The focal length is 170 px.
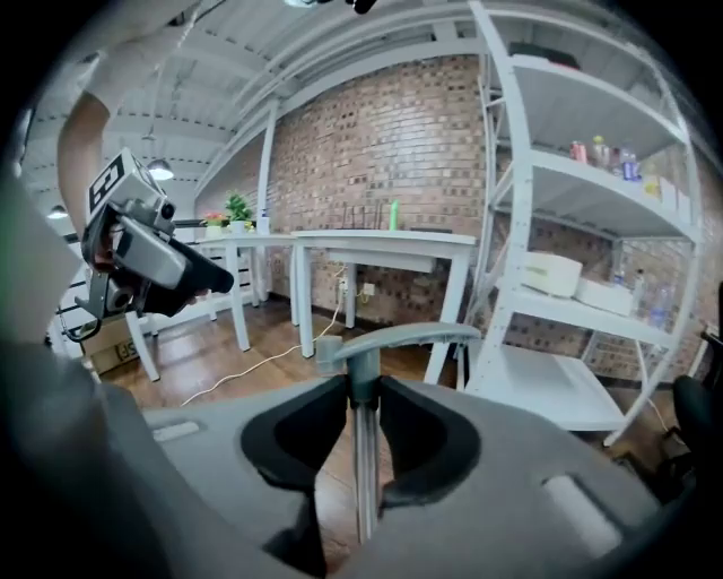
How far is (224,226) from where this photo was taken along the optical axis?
101.8 centimetres

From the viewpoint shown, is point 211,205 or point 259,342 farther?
point 211,205

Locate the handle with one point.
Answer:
(395, 335)

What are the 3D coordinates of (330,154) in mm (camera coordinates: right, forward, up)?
(-283, 1267, 1209)

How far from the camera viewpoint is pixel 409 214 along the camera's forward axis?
1075 mm

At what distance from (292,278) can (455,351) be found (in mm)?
1334

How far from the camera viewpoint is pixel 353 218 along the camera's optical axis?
1.29 metres

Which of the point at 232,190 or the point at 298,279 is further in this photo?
the point at 232,190

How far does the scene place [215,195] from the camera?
2.79 m

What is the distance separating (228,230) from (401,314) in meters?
1.46

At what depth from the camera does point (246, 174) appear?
1992 millimetres

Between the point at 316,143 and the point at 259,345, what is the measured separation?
184.9cm

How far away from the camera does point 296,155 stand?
1458 millimetres

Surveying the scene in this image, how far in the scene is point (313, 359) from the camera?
1006 mm

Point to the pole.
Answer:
(363,485)

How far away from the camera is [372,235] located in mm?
593

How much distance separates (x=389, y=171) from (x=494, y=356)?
49.48 inches

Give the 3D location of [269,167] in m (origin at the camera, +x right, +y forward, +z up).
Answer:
(-1.148, 1.686, 1.512)

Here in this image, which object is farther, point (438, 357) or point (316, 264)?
point (316, 264)
